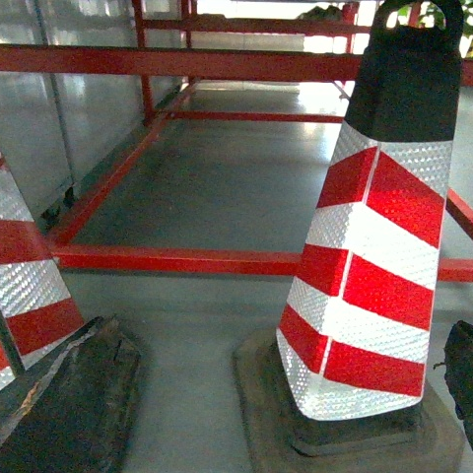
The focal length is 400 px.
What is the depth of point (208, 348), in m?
0.840
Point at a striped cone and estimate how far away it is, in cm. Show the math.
Pixel: (353, 330)
Edge pixels: (318, 202), (442, 217)
Span in pixels = √((442 − 318)² + (217 − 202)²) = 125 px
True span ≈ 15.9 cm
Depth = focal length × true span / span in pixels = 400 × 15.9 / 125 = 50.9 cm
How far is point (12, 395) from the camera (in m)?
0.070
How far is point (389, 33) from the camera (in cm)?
42.5
